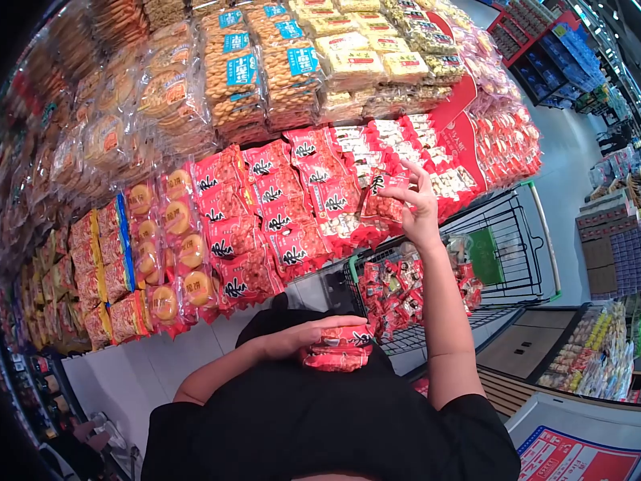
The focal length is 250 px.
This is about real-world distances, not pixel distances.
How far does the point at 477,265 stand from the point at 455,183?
671mm

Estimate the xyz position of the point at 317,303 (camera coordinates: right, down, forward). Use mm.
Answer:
(-19, 380, 1457)

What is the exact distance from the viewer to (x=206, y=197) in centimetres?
38.4

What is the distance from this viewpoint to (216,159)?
38.9 centimetres

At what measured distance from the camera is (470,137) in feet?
1.54

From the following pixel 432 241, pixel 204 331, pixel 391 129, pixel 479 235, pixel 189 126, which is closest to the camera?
pixel 189 126

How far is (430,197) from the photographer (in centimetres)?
36.1

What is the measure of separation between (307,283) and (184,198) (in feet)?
3.77

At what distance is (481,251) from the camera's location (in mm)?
947

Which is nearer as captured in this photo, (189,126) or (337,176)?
(189,126)

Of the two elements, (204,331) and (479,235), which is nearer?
(479,235)

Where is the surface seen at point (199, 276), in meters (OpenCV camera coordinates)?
(-0.198, 0.058, 0.364)

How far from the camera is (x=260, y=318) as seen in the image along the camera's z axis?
148.2 cm

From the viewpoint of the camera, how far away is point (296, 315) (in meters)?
1.48

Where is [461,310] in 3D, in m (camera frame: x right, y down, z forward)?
(0.245, 0.125, 0.368)

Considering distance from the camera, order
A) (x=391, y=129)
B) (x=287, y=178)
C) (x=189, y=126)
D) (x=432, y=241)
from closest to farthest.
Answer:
(x=189, y=126) → (x=432, y=241) → (x=287, y=178) → (x=391, y=129)

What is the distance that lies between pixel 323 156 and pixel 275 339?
1.154 ft

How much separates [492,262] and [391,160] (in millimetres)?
775

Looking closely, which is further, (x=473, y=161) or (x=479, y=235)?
(x=479, y=235)

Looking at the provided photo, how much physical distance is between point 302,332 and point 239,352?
119mm

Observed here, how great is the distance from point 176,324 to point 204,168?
0.28 meters

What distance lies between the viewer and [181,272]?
37.3 centimetres

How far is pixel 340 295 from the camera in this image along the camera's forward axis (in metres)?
1.47
